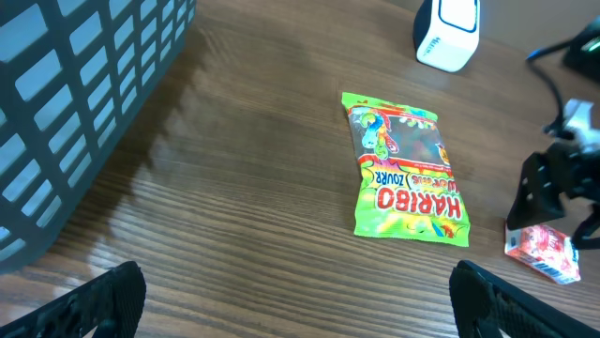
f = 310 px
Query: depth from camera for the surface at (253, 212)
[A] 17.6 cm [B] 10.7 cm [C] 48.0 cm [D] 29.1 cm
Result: [D] 29.1 cm
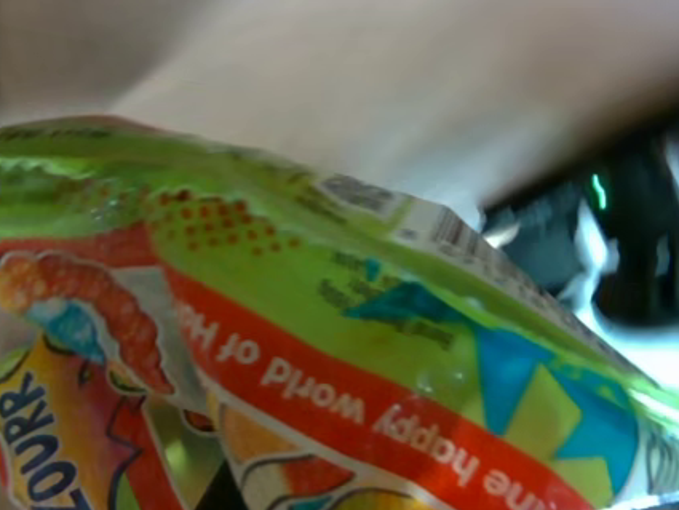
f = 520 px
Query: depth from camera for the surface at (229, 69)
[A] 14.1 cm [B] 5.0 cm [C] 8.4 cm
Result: [A] 14.1 cm
